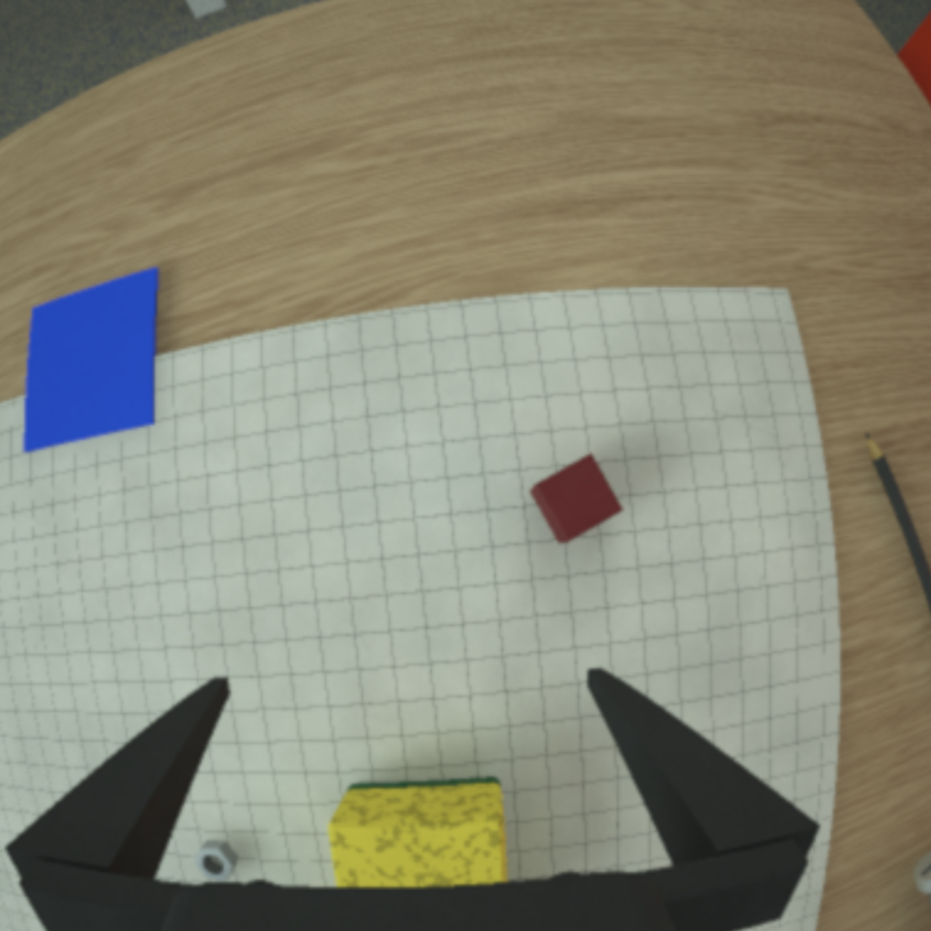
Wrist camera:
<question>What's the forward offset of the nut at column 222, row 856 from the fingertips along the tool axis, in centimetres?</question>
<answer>Close to 6.4 centimetres.</answer>
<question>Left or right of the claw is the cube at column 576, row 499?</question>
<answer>From what I can see, right.</answer>
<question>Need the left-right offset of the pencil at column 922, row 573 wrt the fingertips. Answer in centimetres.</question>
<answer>About 23.1 centimetres to the right, I think.</answer>
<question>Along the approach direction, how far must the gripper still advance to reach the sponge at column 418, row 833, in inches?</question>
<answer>Around 1.4 inches to go.</answer>
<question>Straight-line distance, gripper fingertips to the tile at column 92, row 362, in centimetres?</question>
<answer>The gap is 21.6 centimetres.</answer>
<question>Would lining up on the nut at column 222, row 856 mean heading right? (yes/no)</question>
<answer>No</answer>
